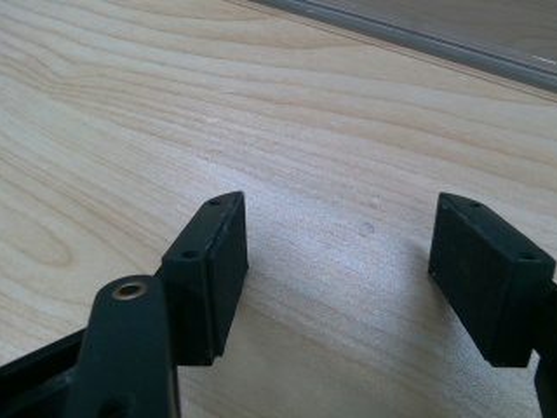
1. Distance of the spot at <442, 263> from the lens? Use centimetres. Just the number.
8.8
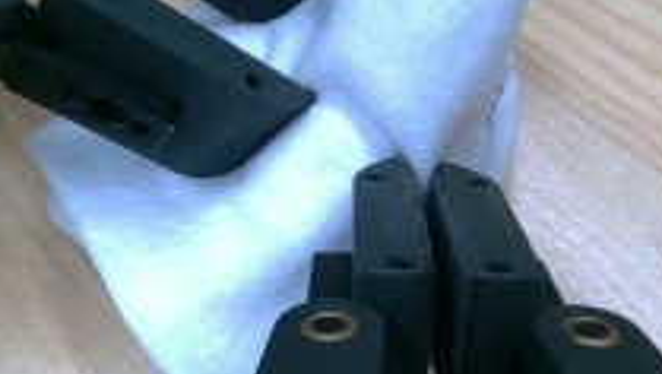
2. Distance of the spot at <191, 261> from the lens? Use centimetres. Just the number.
10.6
